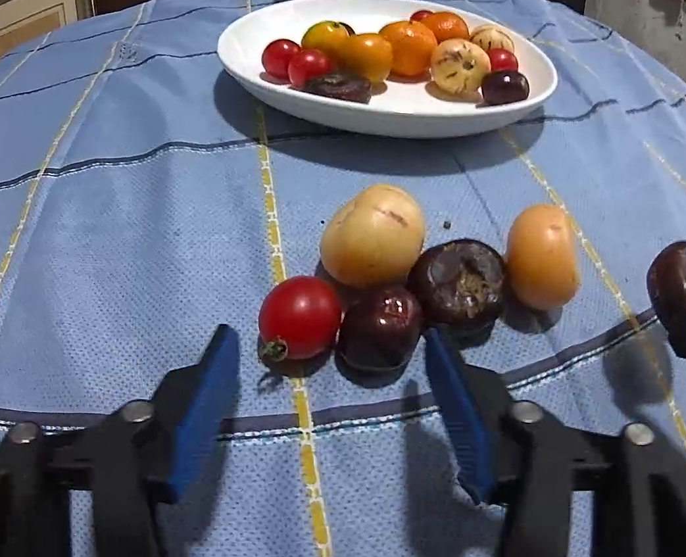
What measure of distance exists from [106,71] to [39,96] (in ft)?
0.243

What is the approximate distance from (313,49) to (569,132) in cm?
19.3

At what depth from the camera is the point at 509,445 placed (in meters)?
0.073

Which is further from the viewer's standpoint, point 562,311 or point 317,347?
point 562,311

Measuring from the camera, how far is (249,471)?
0.121 meters

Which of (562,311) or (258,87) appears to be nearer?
(562,311)

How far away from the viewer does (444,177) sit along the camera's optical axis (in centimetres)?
21.1

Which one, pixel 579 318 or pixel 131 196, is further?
pixel 131 196

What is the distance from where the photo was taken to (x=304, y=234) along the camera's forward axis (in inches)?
7.22

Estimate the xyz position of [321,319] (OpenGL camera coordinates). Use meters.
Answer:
(-0.007, -0.013, -0.133)

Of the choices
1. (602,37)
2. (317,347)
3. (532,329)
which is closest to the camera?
(317,347)

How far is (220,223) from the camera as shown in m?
0.186

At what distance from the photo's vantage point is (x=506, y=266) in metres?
0.149

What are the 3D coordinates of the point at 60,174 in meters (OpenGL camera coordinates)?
(-0.181, 0.062, -0.208)

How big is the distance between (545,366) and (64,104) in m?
0.386

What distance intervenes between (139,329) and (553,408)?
0.166 meters

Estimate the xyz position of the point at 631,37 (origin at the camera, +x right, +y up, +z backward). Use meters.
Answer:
(1.198, 0.928, -1.109)

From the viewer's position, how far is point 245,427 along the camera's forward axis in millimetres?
130

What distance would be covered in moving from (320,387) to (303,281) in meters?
0.038

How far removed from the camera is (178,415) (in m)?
0.077

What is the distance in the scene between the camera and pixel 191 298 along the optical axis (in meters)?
0.159

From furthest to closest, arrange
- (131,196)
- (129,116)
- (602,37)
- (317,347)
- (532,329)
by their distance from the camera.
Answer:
(602,37), (129,116), (131,196), (532,329), (317,347)

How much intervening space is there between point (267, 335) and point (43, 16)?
4.363 ft
